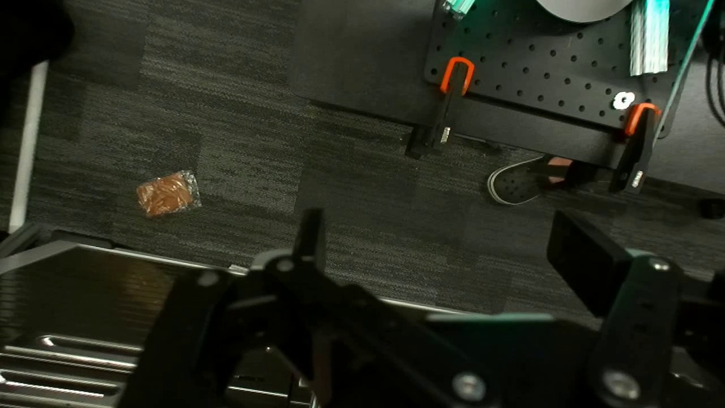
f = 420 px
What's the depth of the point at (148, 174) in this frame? 1.343 meters.
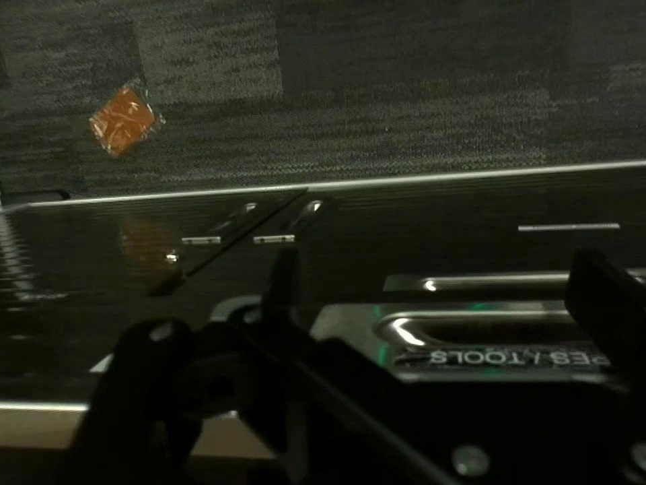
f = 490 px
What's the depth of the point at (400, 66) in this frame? 1.074 meters.
